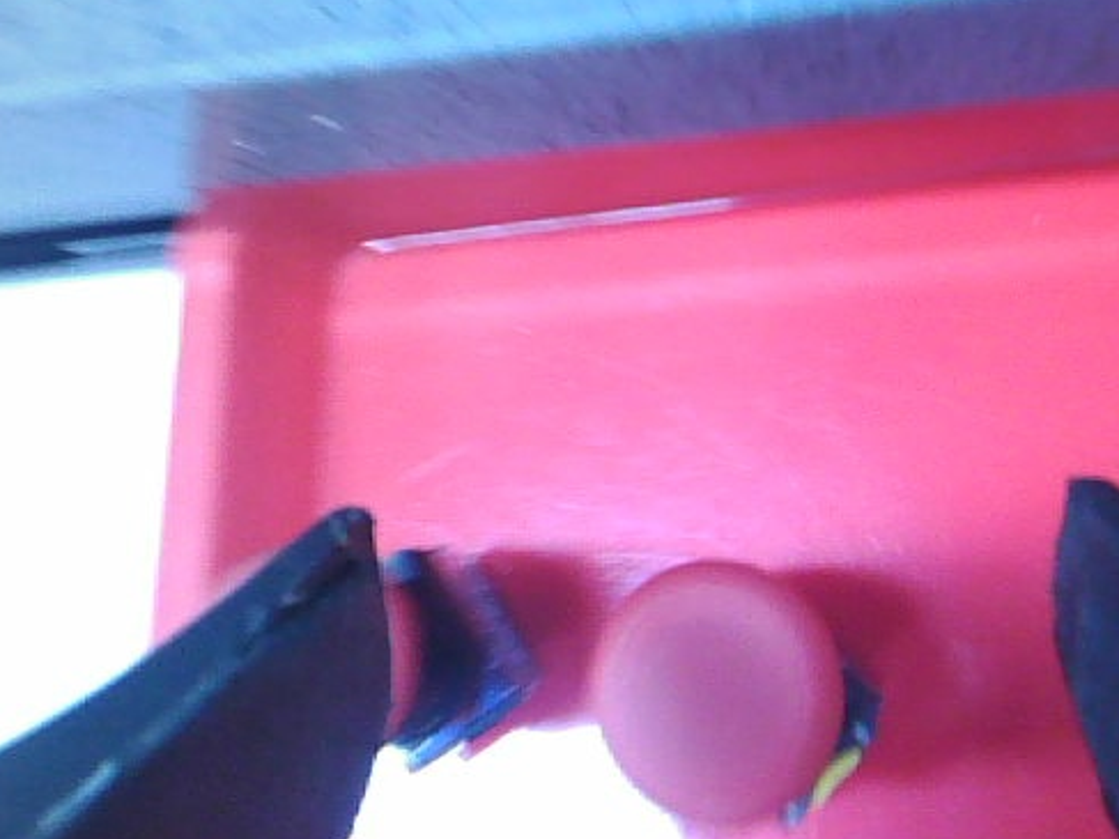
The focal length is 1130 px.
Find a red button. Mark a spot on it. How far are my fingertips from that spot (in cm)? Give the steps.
Where the fingertips would meet: at (736, 583), depth ≈ 11.7 cm
Red button: at (718, 676), depth ≈ 16.4 cm
Forward = object depth − fingertip depth = 16.4 − 11.7 = 4.7 cm
Right of the fingertips ≈ -0.1 cm
Down from the fingertips ≈ 2.6 cm
Straight-line distance = √(forward² + right² + down²) = √(4.7² + (-0.1)² + 2.6²) = 5.4 cm
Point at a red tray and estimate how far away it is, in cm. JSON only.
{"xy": [823, 355], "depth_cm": 25.3}
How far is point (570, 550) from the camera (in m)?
0.249
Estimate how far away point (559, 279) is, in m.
0.269
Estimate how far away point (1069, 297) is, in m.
0.249
